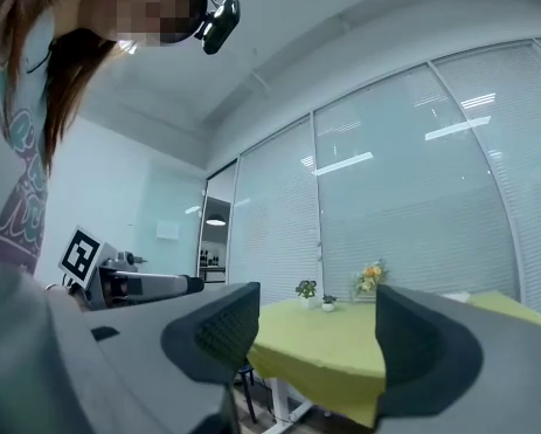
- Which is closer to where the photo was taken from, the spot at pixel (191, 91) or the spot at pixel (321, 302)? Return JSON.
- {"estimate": "spot at pixel (321, 302)"}
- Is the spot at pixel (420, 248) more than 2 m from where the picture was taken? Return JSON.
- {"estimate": false}
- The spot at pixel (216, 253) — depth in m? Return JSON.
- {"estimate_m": 2.69}
